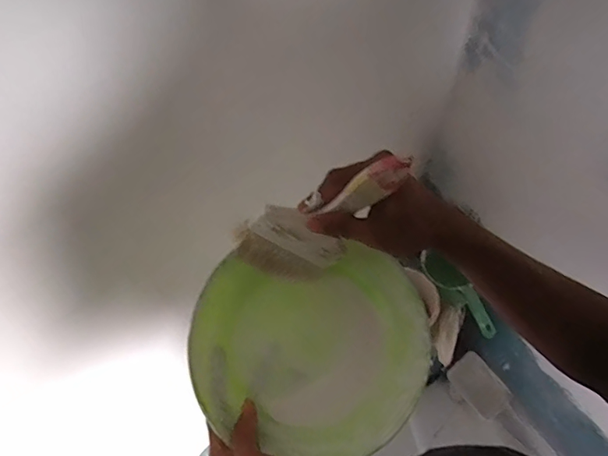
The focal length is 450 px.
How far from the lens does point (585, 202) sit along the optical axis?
0.793 meters

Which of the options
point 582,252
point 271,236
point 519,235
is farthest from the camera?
point 519,235

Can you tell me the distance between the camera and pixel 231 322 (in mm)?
424

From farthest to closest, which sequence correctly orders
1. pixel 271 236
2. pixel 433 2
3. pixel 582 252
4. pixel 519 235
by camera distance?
pixel 519 235, pixel 582 252, pixel 433 2, pixel 271 236

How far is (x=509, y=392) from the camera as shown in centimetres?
135.3

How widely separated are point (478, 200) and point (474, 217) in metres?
0.054

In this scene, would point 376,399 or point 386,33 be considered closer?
point 376,399

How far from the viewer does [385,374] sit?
41.3 centimetres

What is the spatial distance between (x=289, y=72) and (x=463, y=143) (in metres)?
0.415

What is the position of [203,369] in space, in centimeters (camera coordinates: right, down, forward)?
(-8.7, 12.3, 39.6)

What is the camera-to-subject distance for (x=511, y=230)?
99.8 cm

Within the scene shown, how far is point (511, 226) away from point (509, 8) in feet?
1.591

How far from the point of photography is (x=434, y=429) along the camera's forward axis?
1.339 m

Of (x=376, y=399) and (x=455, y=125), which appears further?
(x=455, y=125)

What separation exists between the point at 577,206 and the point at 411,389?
0.625m

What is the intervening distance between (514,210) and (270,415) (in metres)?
0.772

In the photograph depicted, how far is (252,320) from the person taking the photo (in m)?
0.431

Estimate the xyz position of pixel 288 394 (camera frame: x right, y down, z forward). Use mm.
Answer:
(-14, 152, 413)

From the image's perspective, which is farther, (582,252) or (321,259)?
(582,252)

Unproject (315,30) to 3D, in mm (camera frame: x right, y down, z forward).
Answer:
(25, -426, 950)

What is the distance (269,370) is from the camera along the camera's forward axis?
1.375ft

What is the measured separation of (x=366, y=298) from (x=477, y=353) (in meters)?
1.090

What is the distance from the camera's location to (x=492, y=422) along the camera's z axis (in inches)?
52.28
